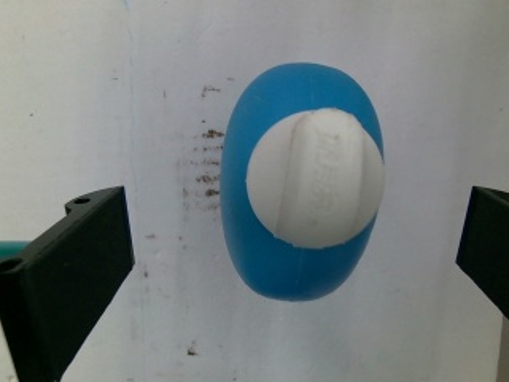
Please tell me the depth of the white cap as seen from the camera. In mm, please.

I'd say 74 millimeters.

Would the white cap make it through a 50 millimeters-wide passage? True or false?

true

